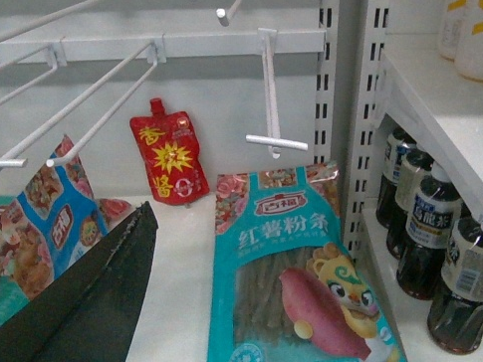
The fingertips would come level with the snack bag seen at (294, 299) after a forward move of 205 millimeters.
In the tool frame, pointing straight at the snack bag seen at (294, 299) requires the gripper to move down.
